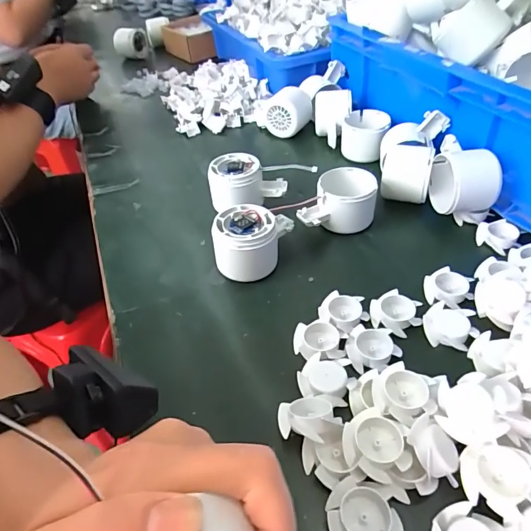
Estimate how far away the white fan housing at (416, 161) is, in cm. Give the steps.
Edges: (428, 111), (399, 201)
Real size: about 10.4 cm
Apparent size = sqrt((428 - 399)^2 + (201 - 111)^2) = 95 px
Focal length: about 410 px
Depth = focal length * real size / apparent size = 410 * 10.4 / 95 = 44.9 cm
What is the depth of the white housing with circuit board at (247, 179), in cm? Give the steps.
Edges: (208, 182), (287, 182)
Real size: about 8.9 cm
Apparent size = 287 - 208 = 79 px
Depth = focal length * real size / apparent size = 410 * 8.9 / 79 = 46.2 cm
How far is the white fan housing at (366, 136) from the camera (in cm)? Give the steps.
Edges: (366, 109), (366, 163)
Real size: about 7.1 cm
Apparent size = 163 - 109 = 54 px
Depth = focal length * real size / apparent size = 410 * 7.1 / 54 = 53.9 cm
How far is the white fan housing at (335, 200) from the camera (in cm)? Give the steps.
Edges: (296, 211), (374, 211)
Real size: about 8.1 cm
Apparent size = 374 - 296 = 78 px
Depth = focal length * real size / apparent size = 410 * 8.1 / 78 = 42.6 cm
